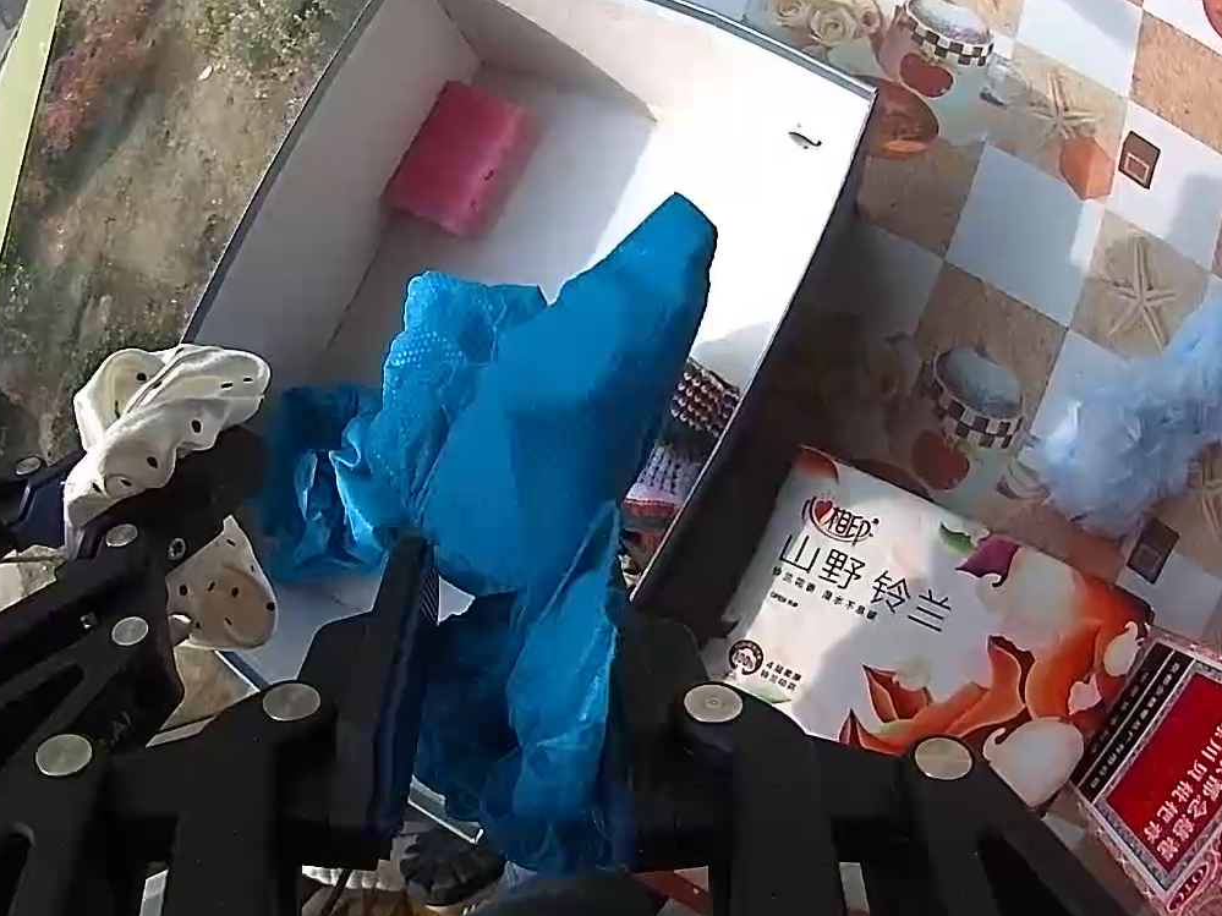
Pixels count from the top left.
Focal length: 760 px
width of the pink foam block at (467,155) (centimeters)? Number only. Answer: 5.3
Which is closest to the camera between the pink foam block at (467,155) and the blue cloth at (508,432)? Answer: blue cloth
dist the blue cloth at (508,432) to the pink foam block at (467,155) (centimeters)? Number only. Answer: 26.2
